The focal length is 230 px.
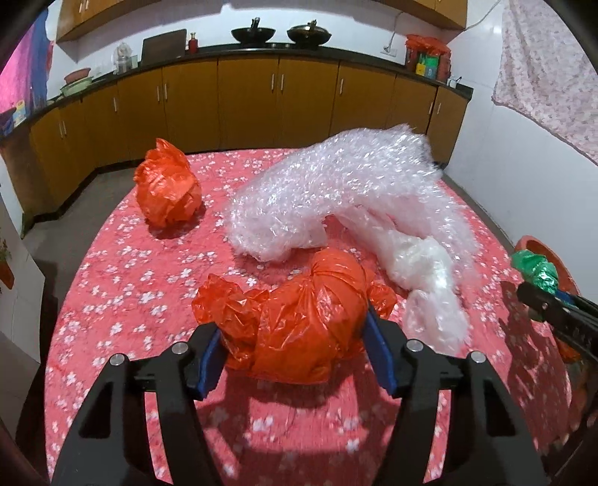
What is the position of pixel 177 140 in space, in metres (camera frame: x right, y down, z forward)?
(-0.831, -0.701, 1.311)

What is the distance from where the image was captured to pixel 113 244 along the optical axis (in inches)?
7.40

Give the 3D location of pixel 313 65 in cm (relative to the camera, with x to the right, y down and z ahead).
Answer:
(9.5, -108.0, 109.9)

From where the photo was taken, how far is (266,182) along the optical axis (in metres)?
0.174

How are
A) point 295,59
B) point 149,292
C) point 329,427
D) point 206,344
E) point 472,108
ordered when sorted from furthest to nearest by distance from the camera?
1. point 472,108
2. point 295,59
3. point 149,292
4. point 329,427
5. point 206,344

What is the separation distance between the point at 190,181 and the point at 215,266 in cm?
9.2

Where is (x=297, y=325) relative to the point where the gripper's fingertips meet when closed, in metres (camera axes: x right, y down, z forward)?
(0.000, -0.002, -0.043)

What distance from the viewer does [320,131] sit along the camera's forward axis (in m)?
1.426

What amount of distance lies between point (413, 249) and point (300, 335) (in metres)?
0.126

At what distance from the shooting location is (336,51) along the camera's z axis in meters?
1.392

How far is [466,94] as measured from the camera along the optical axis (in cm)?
118.3

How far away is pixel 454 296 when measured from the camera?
0.456 feet

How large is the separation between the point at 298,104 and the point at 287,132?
21.0cm

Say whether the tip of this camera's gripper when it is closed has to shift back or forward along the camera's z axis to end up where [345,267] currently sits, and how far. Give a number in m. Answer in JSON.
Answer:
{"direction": "back", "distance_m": 0.025}

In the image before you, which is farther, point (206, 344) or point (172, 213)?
point (172, 213)

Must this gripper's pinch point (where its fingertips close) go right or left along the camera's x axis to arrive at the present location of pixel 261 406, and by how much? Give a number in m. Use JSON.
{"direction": "left", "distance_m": 0.021}

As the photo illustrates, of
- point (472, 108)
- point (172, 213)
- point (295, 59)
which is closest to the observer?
point (172, 213)

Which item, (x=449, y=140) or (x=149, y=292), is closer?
(x=149, y=292)

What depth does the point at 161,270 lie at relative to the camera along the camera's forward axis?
6.85 inches

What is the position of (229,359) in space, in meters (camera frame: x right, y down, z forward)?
(-0.030, 0.050, 0.087)

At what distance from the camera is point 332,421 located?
0.104 meters

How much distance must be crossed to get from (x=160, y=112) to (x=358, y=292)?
5.415 ft

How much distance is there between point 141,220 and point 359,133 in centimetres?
24.4

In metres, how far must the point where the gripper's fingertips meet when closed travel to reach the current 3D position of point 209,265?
0.092

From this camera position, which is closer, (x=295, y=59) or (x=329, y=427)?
(x=329, y=427)

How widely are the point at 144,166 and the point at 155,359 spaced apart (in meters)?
0.219

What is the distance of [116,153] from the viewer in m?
1.232
